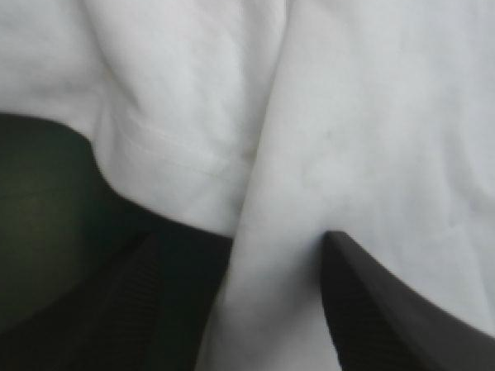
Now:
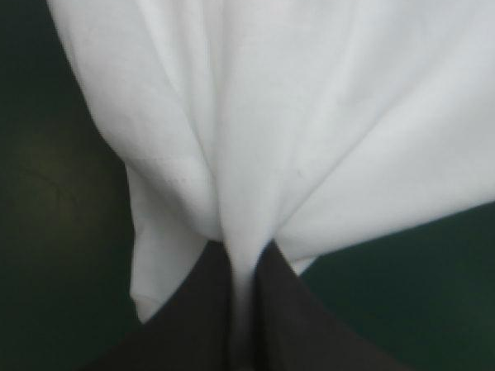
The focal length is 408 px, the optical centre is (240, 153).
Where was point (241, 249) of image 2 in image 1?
moved
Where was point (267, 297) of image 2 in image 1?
on the gripper
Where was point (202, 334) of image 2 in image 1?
on the gripper
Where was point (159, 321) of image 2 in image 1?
on the gripper
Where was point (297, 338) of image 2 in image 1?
on the gripper
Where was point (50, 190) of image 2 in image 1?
out of view
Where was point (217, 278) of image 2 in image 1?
on the gripper
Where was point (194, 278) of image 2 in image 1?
on the gripper
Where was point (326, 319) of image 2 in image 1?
on the gripper
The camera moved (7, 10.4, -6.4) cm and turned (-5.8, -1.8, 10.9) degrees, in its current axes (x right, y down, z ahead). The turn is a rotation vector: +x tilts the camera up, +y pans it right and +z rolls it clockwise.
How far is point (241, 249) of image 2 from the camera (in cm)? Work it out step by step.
In image 1: it moved, so can't triangulate
Depth by eye ~ 10.3 cm
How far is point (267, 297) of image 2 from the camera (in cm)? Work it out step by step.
In image 1: it moves with the camera, so can't triangulate
Depth by eye ~ 8.2 cm
